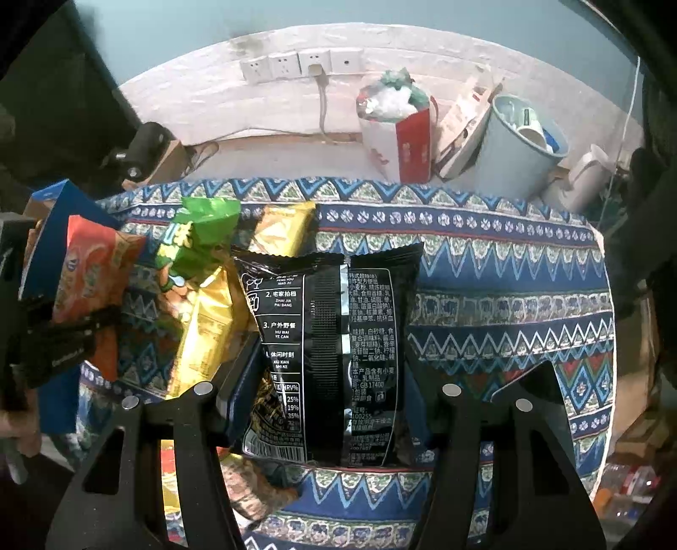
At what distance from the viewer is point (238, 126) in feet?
2.53

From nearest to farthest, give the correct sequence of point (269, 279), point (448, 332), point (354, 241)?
1. point (269, 279)
2. point (448, 332)
3. point (354, 241)

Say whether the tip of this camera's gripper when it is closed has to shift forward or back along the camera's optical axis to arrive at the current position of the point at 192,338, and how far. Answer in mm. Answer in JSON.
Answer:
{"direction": "forward", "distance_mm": 20}

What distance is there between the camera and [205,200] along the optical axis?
0.663ft

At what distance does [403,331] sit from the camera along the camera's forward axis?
0.10 metres

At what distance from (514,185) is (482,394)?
627 millimetres

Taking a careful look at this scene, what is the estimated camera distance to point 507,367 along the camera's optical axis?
0.18m

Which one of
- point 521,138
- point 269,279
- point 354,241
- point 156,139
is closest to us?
point 269,279

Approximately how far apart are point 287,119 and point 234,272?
2.499ft

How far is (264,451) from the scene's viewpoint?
8.7cm

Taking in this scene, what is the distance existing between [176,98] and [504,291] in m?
1.01

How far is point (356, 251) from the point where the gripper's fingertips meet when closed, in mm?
117

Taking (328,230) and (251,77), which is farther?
(251,77)

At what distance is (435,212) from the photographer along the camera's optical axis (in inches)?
8.57

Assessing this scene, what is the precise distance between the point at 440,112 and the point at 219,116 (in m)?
0.71

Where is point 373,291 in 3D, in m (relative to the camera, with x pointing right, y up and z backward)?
(0.018, -0.007, -0.100)

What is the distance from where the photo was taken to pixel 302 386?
90 mm

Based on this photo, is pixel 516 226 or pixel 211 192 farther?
pixel 211 192

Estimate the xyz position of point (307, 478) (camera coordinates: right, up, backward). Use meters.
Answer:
(-0.017, -0.168, -0.165)

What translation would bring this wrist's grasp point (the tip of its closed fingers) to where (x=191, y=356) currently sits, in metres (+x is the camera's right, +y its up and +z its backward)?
(-0.090, -0.017, -0.017)

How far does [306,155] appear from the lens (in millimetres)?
787

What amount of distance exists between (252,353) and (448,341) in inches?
6.76

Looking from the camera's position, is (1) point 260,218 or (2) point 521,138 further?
(2) point 521,138

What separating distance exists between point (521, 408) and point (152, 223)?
13.80 inches

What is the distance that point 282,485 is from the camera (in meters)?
0.16

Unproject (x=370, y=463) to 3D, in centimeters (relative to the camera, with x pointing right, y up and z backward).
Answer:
(1.7, -7.8, -8.5)

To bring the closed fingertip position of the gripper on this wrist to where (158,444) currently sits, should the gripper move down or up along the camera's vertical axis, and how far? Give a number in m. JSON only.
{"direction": "down", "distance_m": 0.019}
